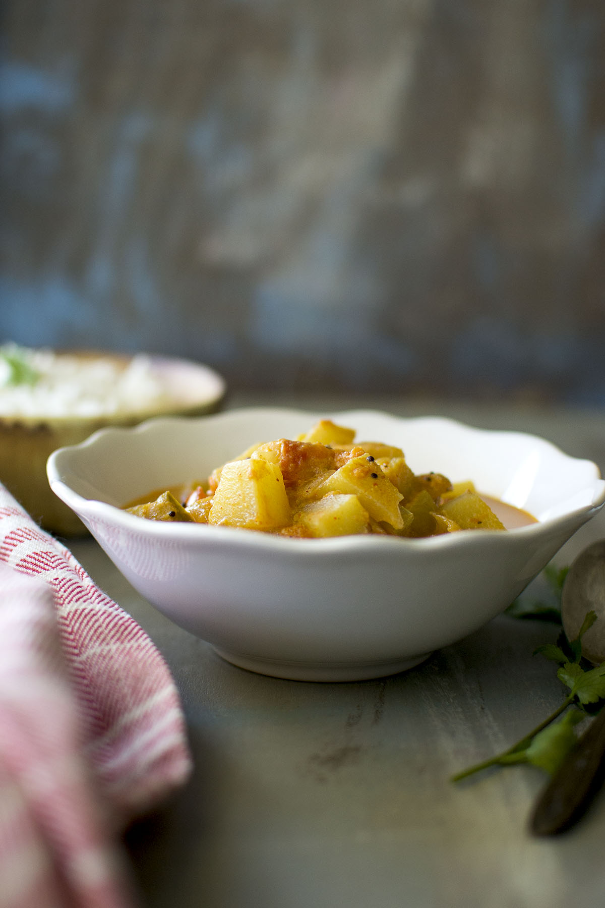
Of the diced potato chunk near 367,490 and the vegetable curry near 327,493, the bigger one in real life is the vegetable curry.
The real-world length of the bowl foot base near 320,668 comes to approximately 6.6 cm.
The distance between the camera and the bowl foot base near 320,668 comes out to 39.3 cm.
